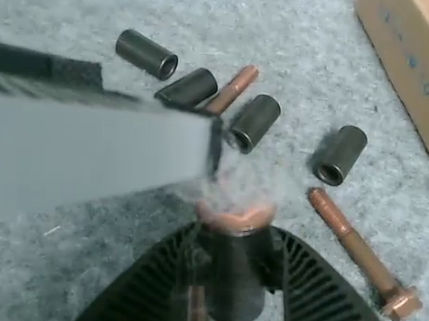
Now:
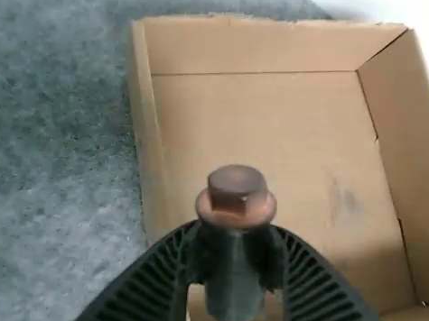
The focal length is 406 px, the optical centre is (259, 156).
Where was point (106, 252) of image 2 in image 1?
[367, 90]
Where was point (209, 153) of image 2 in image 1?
hidden
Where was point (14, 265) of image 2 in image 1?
[316, 88]
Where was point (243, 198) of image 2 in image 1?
moved
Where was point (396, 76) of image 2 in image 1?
out of view
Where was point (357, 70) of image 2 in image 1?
out of view
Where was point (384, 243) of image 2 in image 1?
out of view
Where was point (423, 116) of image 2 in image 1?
out of view
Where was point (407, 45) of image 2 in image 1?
out of view
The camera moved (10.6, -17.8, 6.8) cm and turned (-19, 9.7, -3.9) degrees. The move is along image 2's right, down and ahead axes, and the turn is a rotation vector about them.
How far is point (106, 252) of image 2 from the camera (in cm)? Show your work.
Match in image 1: (367, 90)
Lens distortion: small
With the camera's turn undone = (367, 90) rotated by (19, -9.7, 3.9) degrees = (313, -51)
Parallax in y = -51 - 252 = -303 px
Pixels from centre = -51 - 156 = -207 px
Depth = (focal length · move down - pixels from centre · move ahead) / parallax = (406 · (-17.8) - (-207) · 6.8) / (-303) = (-7226.8 - (-1407.6)) / (-303) = -5819.2 / (-303) = 19.2 cm
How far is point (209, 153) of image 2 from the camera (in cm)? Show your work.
Match in image 1: hidden, so can't triangulate
Depth ≈ 22.3 cm
